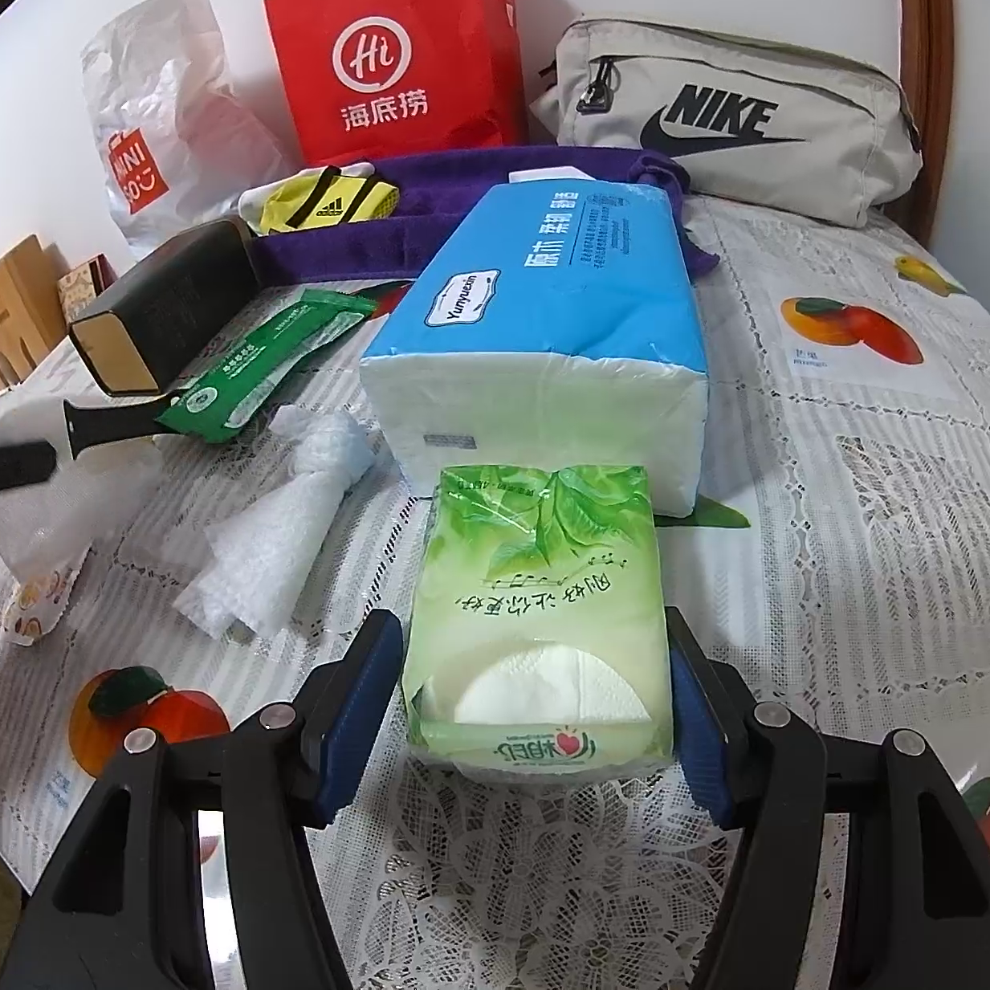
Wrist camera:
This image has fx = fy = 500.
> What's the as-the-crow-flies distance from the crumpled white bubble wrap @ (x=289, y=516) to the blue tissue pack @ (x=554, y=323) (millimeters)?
95
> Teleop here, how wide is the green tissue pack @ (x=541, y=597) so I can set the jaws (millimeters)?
54
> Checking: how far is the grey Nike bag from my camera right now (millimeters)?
293
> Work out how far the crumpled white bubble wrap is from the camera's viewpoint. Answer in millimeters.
138
